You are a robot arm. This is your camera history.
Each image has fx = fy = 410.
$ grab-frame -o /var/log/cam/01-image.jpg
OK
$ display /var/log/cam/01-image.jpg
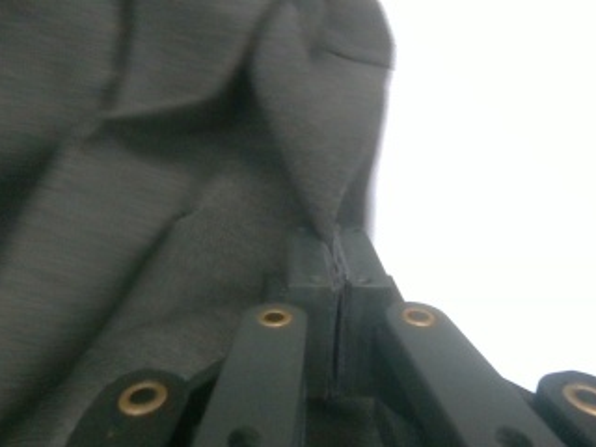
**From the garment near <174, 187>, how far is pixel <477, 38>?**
Approx. 19 cm.

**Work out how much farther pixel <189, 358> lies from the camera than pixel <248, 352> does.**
Approx. 5 cm.

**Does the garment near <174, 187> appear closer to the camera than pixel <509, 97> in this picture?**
Yep.

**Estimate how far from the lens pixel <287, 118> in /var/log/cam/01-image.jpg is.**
Approx. 12 cm.

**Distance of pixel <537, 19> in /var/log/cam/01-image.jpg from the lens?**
Approx. 23 cm.

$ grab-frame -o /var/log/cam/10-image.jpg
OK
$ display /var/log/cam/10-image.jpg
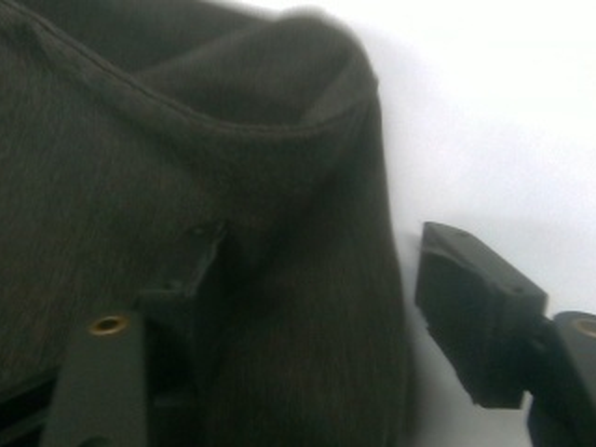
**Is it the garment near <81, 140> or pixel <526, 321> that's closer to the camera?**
Pixel <526, 321>.

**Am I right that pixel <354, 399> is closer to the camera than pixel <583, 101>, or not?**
Yep.

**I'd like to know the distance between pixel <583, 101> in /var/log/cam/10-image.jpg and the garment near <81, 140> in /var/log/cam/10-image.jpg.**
Approx. 15 cm.

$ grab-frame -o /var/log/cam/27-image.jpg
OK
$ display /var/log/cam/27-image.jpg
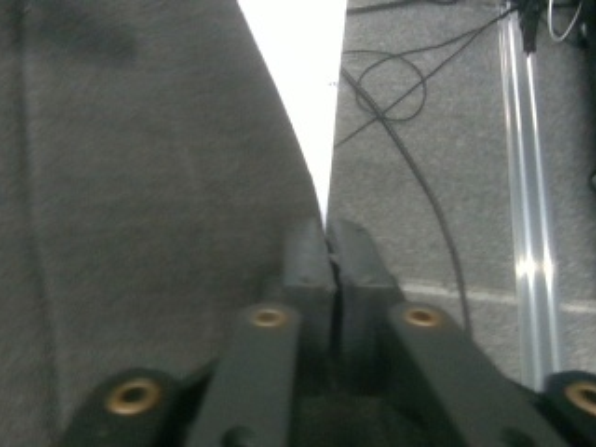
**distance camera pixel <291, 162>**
Approx. 13 cm.

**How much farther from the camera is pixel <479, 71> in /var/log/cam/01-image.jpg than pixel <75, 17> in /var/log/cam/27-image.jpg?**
9 cm.

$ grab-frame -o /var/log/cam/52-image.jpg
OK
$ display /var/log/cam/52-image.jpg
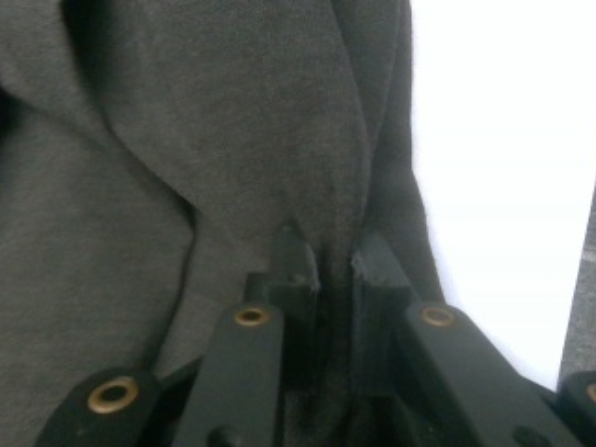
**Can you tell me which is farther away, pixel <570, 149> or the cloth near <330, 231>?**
Pixel <570, 149>.

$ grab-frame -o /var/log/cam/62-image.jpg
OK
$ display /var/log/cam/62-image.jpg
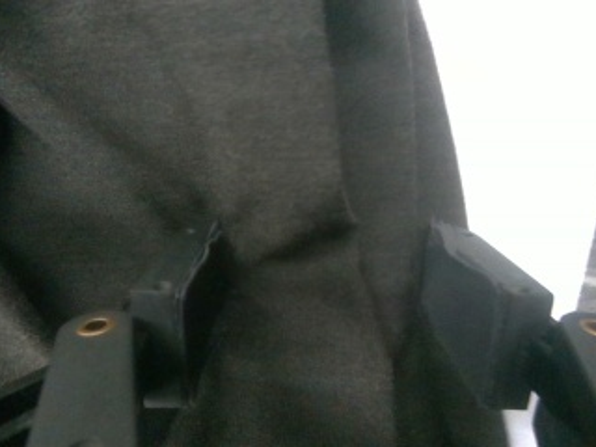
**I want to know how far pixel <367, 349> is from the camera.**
Approx. 10 cm.

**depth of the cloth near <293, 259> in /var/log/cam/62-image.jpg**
Approx. 10 cm.

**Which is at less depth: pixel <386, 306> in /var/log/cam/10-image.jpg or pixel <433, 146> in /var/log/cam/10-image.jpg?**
Pixel <386, 306> in /var/log/cam/10-image.jpg.

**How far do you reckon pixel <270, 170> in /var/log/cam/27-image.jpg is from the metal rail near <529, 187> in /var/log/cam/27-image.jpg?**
Approx. 97 cm.

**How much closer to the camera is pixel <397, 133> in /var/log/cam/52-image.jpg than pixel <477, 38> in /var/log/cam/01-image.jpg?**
10 cm.

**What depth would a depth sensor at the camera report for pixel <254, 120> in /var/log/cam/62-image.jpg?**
Approx. 10 cm.

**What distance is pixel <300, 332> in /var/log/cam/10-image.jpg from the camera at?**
Approx. 10 cm.

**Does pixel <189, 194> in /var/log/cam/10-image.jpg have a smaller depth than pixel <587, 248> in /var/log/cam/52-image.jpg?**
Yep.

